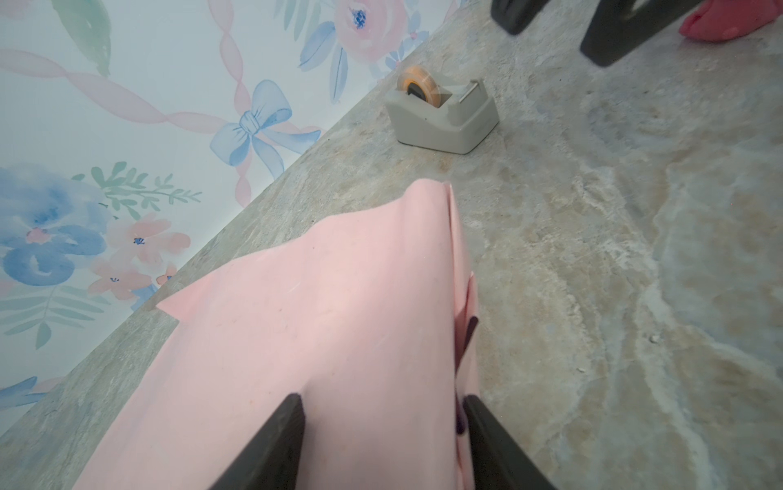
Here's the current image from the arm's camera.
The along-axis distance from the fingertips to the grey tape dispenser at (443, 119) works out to 217 mm.
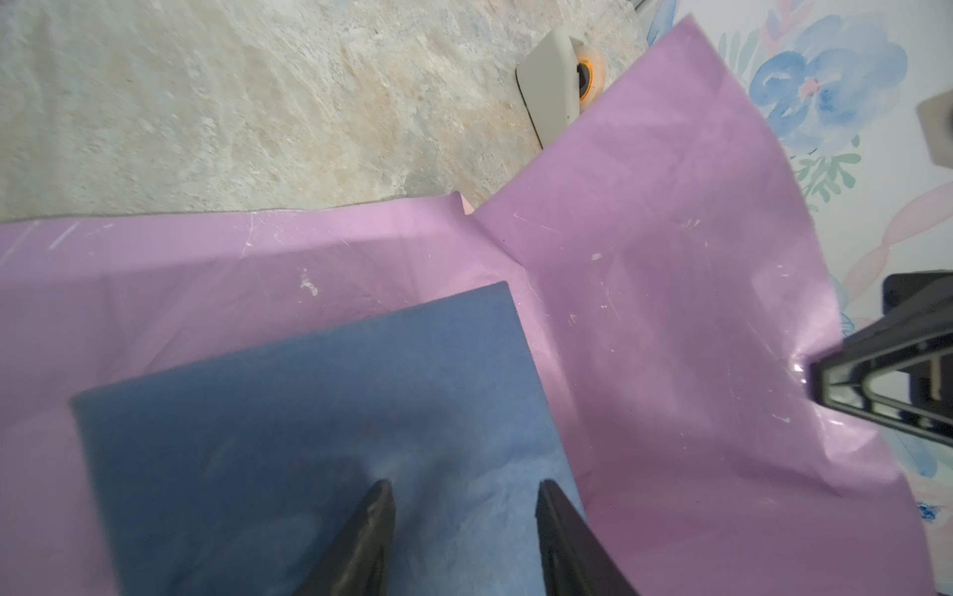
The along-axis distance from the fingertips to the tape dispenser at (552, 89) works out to 277 mm.
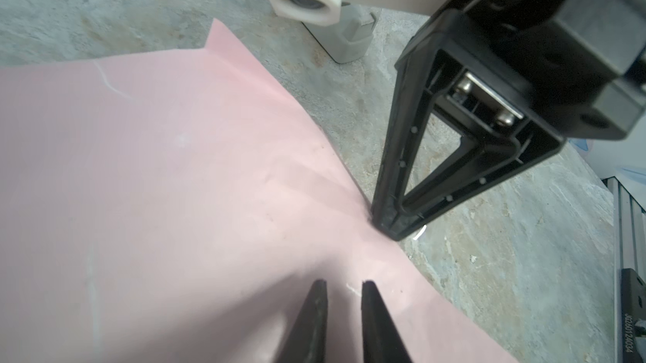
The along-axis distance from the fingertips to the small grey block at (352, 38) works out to 213 mm.
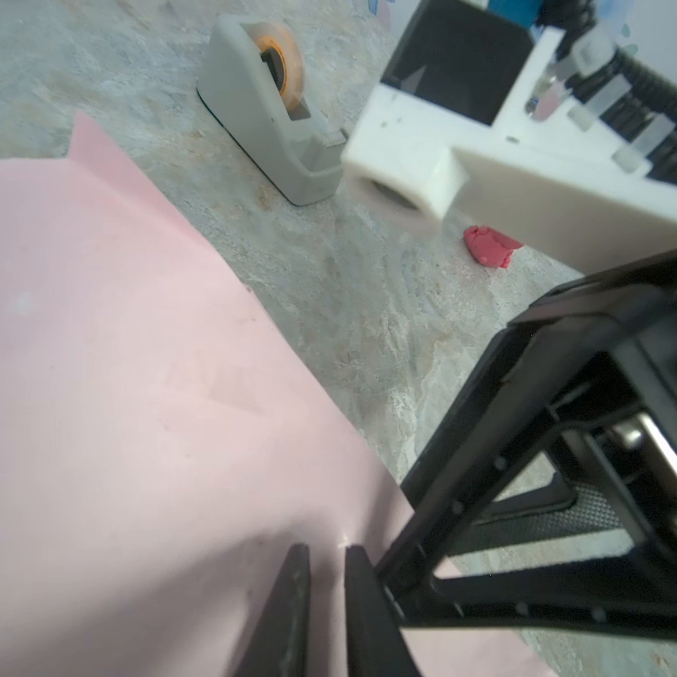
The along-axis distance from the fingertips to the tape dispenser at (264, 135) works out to 225 mm.
